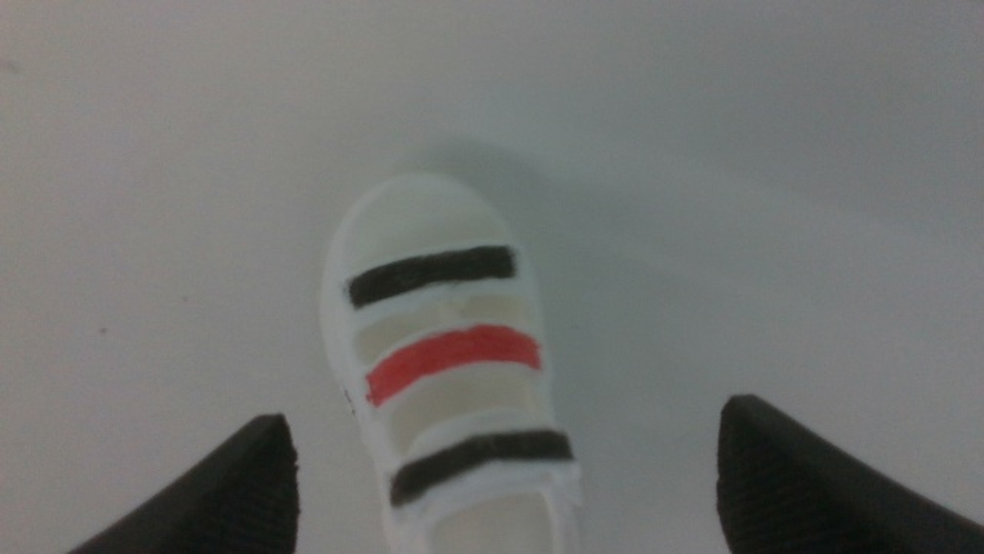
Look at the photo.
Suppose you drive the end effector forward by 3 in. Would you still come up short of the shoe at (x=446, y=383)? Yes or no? no
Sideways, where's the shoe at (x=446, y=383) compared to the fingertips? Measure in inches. Best guess: 0.6 in left.
